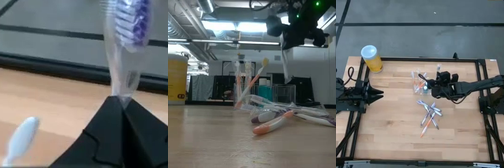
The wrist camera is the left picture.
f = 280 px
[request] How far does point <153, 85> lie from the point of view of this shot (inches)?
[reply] Somewhere near 15.3 inches.
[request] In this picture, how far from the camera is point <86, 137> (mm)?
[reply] It's 72 millimeters away.
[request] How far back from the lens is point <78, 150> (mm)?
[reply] Around 65 millimeters.
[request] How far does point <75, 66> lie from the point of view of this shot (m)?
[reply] 0.429 meters from the camera.
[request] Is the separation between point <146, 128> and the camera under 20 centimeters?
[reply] Yes
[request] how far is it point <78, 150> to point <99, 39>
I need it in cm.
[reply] About 191.6 centimeters apart.
